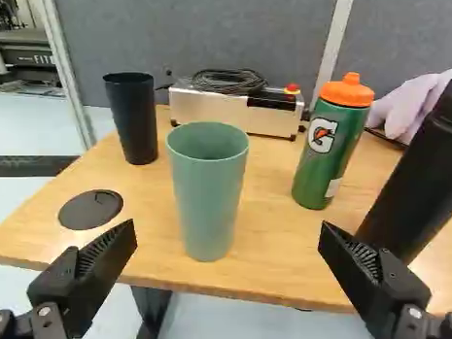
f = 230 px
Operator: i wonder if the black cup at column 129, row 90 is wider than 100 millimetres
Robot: No
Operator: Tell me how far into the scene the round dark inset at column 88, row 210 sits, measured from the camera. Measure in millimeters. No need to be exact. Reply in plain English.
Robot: That's 369 millimetres.
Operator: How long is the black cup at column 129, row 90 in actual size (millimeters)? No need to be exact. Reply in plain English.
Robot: Approximately 179 millimetres.
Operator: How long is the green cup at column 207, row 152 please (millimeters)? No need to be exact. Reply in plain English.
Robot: Maybe 176 millimetres.
